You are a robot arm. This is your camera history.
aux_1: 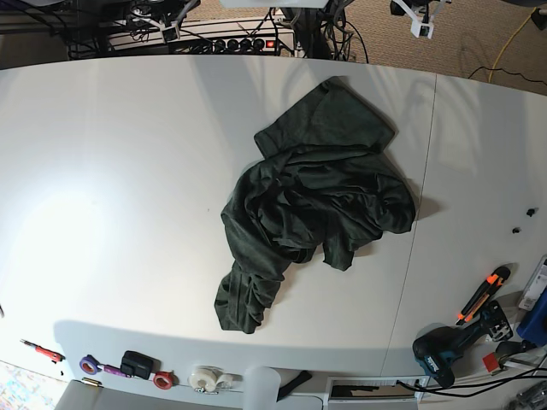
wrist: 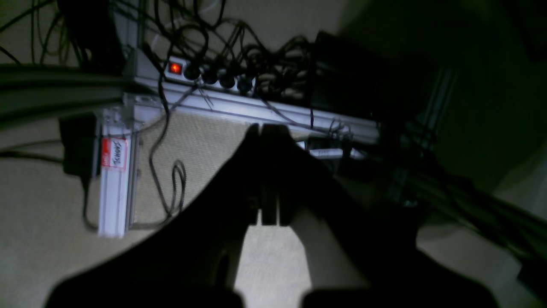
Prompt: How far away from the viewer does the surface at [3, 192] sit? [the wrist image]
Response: About 31.3 centimeters.

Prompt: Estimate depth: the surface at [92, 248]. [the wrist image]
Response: About 35.2 centimeters.

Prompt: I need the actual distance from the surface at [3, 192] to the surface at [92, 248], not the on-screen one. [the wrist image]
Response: About 13.8 centimeters.

